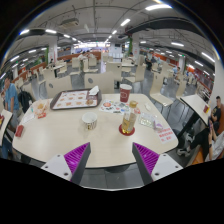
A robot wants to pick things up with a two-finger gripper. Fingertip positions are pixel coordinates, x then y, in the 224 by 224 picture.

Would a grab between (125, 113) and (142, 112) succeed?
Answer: No

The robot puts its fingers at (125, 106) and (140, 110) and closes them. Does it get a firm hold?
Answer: Yes

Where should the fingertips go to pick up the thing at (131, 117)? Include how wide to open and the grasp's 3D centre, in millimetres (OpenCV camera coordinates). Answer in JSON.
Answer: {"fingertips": [[124, 109], [139, 107]], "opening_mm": 70, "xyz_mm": [81, -13, 358]}

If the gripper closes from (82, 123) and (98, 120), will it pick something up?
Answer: Yes

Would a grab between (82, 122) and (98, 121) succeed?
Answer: Yes

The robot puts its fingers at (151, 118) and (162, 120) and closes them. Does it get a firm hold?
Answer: No

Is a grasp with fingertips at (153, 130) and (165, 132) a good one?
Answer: No

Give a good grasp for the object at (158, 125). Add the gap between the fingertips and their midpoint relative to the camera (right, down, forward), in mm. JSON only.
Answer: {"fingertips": [[152, 122], [163, 129]], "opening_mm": 90, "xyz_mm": [283, 88, 485]}

